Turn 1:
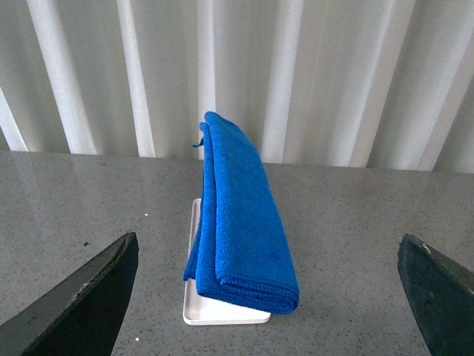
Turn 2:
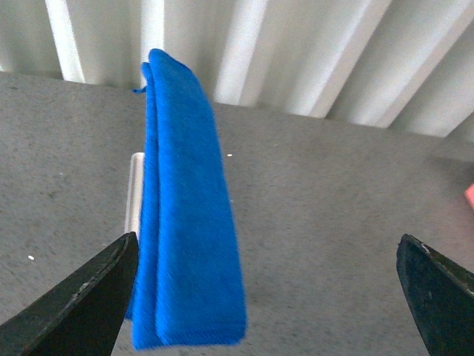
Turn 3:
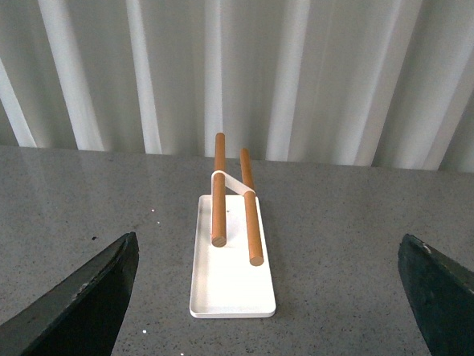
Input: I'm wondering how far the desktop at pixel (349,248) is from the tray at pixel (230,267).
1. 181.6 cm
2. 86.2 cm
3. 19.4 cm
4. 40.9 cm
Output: 3
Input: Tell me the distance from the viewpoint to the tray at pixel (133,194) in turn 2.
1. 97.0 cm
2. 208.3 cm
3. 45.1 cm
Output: 3
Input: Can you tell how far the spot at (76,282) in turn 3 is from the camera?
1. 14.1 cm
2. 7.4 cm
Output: 2
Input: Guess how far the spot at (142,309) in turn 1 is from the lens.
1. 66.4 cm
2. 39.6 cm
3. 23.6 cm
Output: 2
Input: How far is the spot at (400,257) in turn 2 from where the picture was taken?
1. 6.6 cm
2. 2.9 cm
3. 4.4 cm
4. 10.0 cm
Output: 4
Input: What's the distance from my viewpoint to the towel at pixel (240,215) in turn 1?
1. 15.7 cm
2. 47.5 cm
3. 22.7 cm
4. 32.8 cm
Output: 4
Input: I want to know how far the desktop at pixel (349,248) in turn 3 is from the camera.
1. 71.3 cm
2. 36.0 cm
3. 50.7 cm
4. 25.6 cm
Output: 3
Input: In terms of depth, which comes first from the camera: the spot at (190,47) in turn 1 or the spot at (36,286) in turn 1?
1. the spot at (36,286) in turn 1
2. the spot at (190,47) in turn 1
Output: 1
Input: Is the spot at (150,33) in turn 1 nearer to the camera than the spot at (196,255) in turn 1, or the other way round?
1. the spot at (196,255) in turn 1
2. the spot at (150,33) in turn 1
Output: 1
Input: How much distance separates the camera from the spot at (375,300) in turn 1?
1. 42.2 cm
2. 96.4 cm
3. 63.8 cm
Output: 1
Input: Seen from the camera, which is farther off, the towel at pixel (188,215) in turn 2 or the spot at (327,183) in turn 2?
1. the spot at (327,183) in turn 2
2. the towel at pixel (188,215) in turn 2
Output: 1
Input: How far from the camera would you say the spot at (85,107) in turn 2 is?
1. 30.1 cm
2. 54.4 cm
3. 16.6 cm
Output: 2
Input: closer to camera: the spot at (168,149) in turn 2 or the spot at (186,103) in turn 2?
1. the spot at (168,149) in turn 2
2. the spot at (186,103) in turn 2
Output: 1
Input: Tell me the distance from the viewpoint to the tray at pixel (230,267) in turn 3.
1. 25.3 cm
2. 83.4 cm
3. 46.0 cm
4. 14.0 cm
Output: 3
